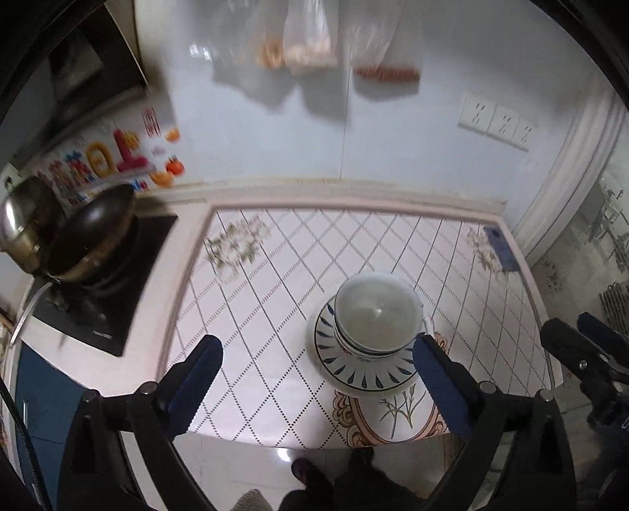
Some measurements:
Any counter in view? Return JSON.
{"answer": true}
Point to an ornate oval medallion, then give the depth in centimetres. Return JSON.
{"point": [396, 417], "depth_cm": 32.1}
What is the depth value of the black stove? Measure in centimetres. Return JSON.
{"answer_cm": 42.1}
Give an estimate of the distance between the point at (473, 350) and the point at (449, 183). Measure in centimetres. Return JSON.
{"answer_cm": 45.4}
